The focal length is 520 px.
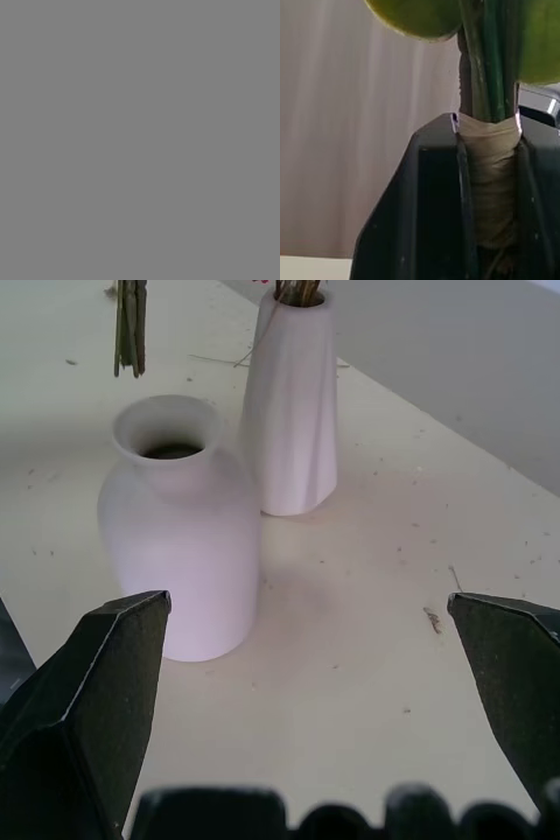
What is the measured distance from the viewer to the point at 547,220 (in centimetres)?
6.9

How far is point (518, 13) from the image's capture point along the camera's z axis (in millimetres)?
79

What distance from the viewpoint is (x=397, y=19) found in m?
0.08

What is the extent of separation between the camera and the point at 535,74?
83 millimetres

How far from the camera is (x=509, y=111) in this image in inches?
3.30

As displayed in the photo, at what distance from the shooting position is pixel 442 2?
81mm

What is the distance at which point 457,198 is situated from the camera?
7.4 cm

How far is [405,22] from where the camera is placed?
8.4 cm
